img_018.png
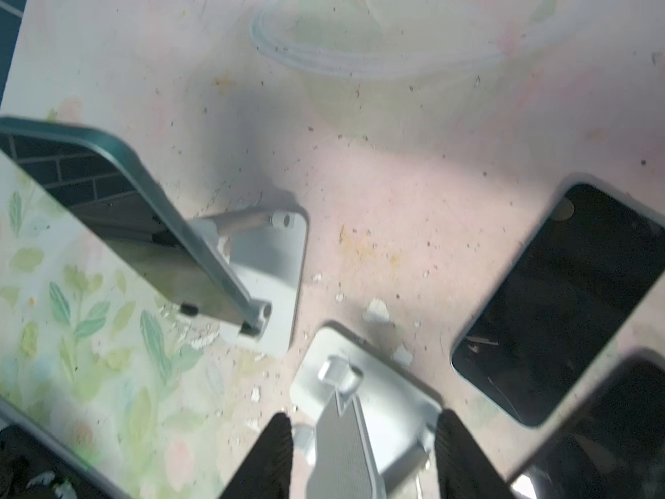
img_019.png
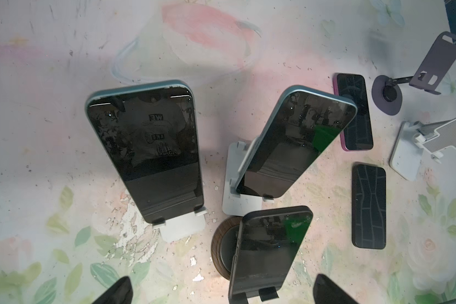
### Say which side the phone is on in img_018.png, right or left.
right

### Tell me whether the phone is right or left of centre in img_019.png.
left

